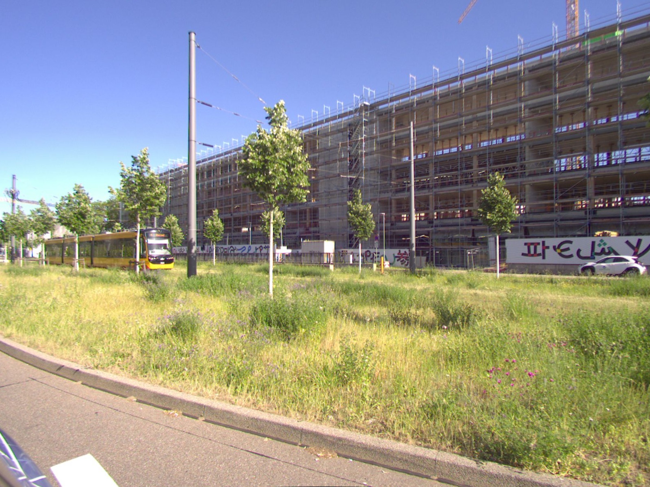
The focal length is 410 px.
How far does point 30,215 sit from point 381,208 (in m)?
38.1

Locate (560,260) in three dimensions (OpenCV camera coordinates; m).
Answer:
(18.57, 1.29, 31.85)

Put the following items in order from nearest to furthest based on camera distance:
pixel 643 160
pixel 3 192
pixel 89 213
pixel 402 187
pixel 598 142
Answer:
pixel 89 213, pixel 643 160, pixel 598 142, pixel 3 192, pixel 402 187

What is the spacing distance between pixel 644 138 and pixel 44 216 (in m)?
52.8

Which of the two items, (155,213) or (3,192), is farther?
(3,192)

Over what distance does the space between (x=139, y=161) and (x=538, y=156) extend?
39.2 m

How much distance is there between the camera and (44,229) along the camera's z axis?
32978 millimetres

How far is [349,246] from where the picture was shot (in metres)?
62.0

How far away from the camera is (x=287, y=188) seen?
11453 mm

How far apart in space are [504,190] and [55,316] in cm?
2138

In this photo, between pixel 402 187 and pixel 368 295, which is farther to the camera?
pixel 402 187

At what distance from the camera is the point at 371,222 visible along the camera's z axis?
2909cm

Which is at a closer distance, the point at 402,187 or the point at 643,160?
the point at 643,160

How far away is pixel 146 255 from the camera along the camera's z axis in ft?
102

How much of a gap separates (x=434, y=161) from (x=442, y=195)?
4.34 m

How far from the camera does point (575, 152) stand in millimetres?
42745

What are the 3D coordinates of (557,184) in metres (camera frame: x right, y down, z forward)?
(23.26, -5.70, 40.47)

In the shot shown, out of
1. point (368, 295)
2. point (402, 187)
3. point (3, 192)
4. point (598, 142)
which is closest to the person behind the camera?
point (368, 295)

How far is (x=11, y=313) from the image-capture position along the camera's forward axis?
27.1 feet

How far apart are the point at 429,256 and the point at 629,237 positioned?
2121 cm

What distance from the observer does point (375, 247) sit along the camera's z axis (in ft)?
156

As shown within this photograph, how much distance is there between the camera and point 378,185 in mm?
51855

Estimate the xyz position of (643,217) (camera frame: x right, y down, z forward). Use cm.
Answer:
(2648, -213, 3358)
